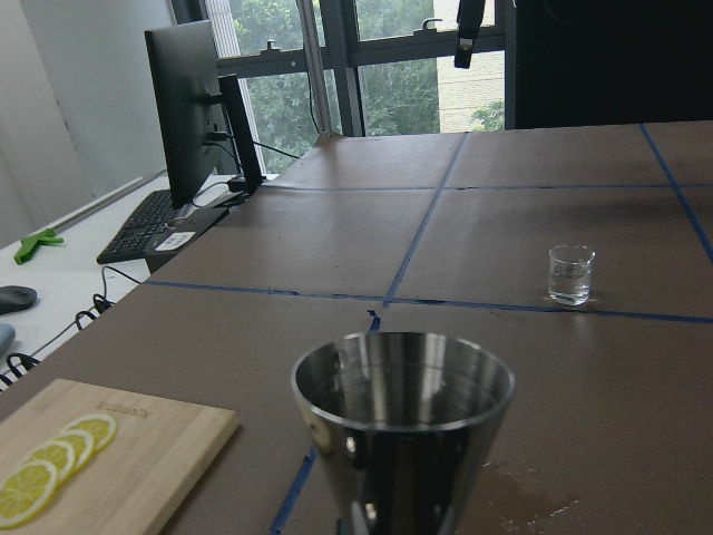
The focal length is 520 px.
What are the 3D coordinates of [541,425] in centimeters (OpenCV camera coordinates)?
(16.5, 13.8, 46.4)

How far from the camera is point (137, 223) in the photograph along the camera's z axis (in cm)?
129.4

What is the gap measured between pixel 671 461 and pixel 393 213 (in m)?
0.606

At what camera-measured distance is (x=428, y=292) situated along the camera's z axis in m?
0.683

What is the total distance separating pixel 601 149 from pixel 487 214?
39.3 centimetres

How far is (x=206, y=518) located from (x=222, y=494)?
0.94 inches

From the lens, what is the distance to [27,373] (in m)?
0.631

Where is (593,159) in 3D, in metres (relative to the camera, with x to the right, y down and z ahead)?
(0.473, -0.222, 1.038)

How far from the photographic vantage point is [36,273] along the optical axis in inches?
45.11

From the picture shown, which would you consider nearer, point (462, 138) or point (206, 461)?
point (206, 461)

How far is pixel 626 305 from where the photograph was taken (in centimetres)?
60.3

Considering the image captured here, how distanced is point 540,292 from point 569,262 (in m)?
0.051

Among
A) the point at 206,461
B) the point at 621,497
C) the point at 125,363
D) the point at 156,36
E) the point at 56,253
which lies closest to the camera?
the point at 621,497

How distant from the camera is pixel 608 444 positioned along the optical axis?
0.436 m

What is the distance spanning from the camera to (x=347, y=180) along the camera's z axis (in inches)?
44.29

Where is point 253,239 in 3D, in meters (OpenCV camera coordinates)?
(-0.182, -0.055, 0.909)

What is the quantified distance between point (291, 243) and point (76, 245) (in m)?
0.693

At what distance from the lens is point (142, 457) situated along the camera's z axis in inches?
18.36

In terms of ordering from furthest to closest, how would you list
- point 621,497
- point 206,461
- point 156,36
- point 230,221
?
point 230,221 → point 156,36 → point 206,461 → point 621,497

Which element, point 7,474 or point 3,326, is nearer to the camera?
point 7,474

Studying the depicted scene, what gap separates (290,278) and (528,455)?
0.436 metres

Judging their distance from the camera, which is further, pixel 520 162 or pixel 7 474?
pixel 520 162

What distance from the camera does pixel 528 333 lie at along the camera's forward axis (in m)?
0.581
